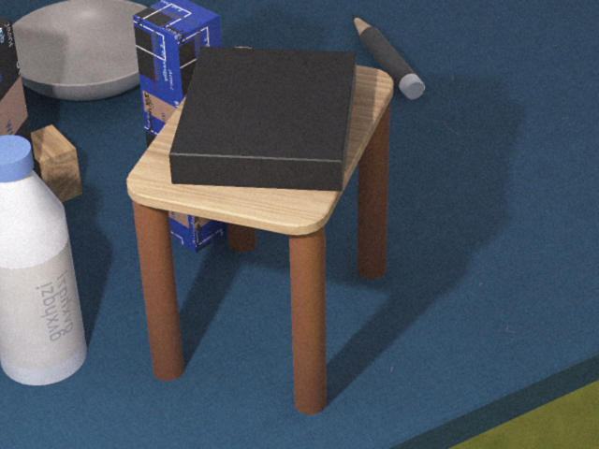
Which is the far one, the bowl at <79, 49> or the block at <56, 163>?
the bowl
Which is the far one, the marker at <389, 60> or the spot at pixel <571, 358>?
the marker at <389, 60>
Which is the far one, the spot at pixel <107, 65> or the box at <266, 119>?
the spot at pixel <107, 65>
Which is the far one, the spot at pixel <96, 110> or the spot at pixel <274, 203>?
the spot at pixel <96, 110>
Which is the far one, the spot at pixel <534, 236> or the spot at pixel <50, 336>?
the spot at pixel <534, 236>
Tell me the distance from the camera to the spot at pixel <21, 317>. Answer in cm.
87 centimeters
